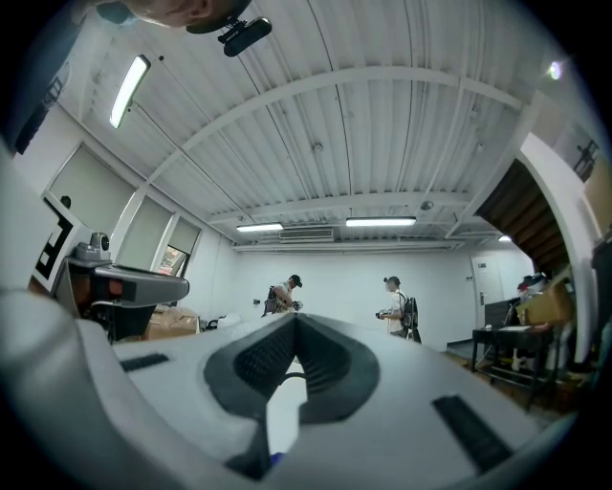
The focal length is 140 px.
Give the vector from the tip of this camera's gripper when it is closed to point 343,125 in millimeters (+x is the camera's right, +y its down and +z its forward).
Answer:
(509, -1342, 1168)

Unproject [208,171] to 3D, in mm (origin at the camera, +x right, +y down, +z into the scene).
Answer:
(-1500, -1238, 2089)

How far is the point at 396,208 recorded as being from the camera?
231.4cm

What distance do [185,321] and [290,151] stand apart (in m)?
2.960

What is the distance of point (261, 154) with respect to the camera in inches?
69.58

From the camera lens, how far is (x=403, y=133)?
1.167 metres

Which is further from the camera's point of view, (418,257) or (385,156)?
(418,257)

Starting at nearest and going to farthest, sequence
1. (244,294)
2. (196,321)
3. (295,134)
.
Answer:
1. (295,134)
2. (196,321)
3. (244,294)

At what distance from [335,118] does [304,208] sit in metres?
1.484

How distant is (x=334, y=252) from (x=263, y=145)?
2859mm

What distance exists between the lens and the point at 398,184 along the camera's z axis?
183.1cm

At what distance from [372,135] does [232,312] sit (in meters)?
5.101

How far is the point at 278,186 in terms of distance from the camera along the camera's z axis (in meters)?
2.307

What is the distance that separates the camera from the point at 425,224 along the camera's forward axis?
251.2 centimetres

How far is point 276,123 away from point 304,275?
3.222 m

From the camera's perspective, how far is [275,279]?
393.2cm

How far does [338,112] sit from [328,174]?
874 mm

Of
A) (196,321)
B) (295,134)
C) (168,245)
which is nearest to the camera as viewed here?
(295,134)

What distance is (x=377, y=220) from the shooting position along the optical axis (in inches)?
85.86

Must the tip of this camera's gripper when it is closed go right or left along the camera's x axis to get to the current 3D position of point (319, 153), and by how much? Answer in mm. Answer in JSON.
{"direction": "right", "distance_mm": 291}

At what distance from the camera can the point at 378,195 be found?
2.091 m

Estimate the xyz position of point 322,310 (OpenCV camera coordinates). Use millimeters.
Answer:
(595, 1554, 3218)

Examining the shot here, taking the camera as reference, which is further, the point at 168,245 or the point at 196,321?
the point at 168,245

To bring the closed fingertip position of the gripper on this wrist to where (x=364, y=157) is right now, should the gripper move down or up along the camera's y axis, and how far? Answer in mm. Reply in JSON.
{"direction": "up", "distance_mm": 1161}

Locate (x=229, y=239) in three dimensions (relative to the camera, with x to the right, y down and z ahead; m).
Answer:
(-2.200, -0.161, 4.484)

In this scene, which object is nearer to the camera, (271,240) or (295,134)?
(295,134)

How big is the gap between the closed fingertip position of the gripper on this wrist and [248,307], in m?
4.405
